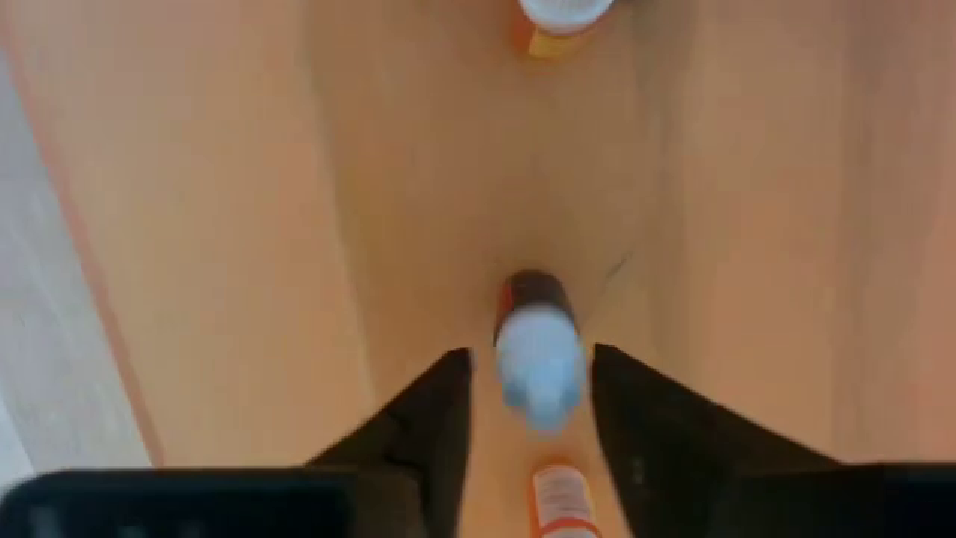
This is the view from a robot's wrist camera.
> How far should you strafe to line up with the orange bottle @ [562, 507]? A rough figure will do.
Right 1 centimetre
